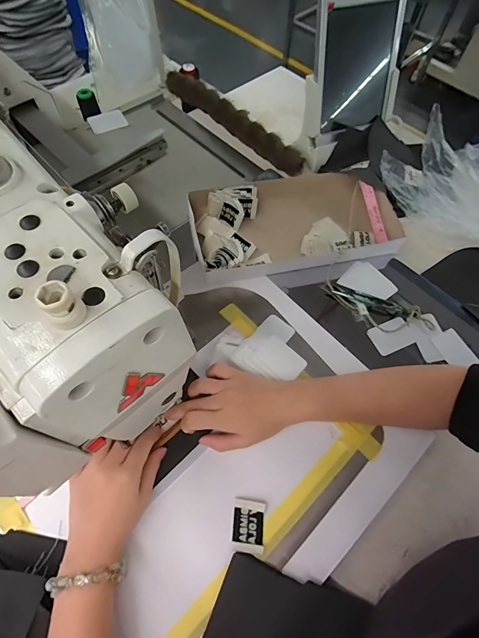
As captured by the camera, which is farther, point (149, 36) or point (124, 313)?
point (149, 36)

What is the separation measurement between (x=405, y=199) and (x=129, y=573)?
63.1 cm

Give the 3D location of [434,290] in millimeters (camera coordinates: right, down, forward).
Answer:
(291, -43, 519)

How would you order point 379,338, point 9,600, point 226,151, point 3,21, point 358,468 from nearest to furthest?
point 9,600, point 358,468, point 379,338, point 226,151, point 3,21

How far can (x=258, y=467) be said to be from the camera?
0.405 m

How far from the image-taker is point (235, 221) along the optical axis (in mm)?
544

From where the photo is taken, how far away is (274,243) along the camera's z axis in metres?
0.552

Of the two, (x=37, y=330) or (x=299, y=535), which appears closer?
(x=37, y=330)

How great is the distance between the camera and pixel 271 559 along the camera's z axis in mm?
359

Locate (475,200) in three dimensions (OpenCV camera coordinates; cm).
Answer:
(37.2, -18.6, 54.7)

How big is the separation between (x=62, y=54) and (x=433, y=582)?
1728 mm

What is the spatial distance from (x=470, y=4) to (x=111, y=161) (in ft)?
7.189

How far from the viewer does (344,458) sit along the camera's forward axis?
0.411 m

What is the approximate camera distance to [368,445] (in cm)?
41.7

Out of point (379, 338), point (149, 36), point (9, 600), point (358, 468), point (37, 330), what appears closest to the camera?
point (37, 330)

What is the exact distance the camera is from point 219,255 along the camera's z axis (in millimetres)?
491

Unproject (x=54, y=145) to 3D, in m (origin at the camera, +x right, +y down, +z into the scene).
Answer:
(-0.293, -0.275, 0.550)

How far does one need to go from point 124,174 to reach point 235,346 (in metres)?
0.342

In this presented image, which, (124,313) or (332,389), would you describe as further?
(332,389)

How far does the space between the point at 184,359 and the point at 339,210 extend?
42.6 cm

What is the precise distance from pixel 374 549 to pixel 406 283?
1.159 ft

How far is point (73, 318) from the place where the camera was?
185mm

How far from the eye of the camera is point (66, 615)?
0.292 m
